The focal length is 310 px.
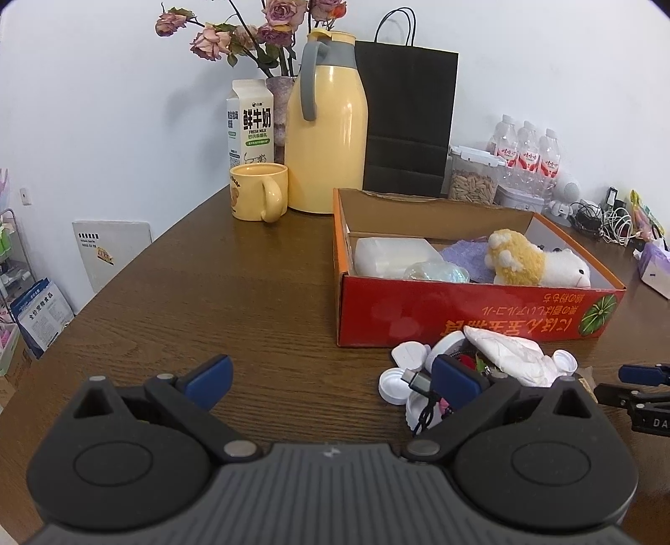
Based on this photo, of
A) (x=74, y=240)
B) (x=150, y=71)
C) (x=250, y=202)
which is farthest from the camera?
(x=74, y=240)

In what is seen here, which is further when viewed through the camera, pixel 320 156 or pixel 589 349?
pixel 320 156

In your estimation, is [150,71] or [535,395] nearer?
[535,395]

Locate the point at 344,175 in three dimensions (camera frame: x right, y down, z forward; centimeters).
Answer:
(1.8, -17.0, 48.7)

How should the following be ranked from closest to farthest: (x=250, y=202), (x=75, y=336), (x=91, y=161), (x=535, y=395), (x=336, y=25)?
1. (x=535, y=395)
2. (x=75, y=336)
3. (x=250, y=202)
4. (x=336, y=25)
5. (x=91, y=161)

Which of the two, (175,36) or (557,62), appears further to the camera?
(175,36)

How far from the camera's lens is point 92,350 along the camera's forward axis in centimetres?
22.5

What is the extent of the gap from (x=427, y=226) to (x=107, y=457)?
44.8 cm

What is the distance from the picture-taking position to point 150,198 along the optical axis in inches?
31.77

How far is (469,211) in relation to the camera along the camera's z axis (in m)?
0.424

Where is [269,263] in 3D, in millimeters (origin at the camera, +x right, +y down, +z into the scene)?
(-77, -21, 373)

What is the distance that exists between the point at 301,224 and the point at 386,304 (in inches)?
11.01

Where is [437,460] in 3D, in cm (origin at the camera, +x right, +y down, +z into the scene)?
(2.2, 3.8, 5.6)

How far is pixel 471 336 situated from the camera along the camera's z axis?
8.30 inches

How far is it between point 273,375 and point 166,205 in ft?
2.602

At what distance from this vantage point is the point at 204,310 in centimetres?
29.0

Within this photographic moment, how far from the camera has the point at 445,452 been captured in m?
0.058

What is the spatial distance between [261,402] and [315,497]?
6.93 inches

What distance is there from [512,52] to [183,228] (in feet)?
2.628

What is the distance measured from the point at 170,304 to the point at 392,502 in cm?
30.8

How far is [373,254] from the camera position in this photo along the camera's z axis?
31.7cm

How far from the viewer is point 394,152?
57.9 cm

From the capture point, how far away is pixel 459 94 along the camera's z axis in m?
0.585
